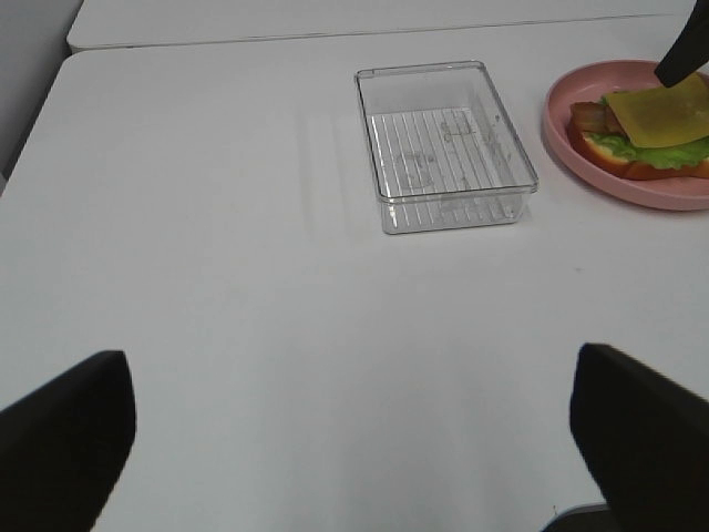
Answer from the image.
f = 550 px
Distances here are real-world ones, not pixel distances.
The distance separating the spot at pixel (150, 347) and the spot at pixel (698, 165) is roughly 50 centimeters.
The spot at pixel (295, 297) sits 44 centimeters from the camera.
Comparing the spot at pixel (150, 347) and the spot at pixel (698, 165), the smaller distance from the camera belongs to the spot at pixel (150, 347).
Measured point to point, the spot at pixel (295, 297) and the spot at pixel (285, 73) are 32 centimeters apart.
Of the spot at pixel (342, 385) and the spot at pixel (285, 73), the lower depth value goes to the spot at pixel (342, 385).
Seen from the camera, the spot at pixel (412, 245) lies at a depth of 47 centimeters.
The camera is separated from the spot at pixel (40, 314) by 43 centimeters.
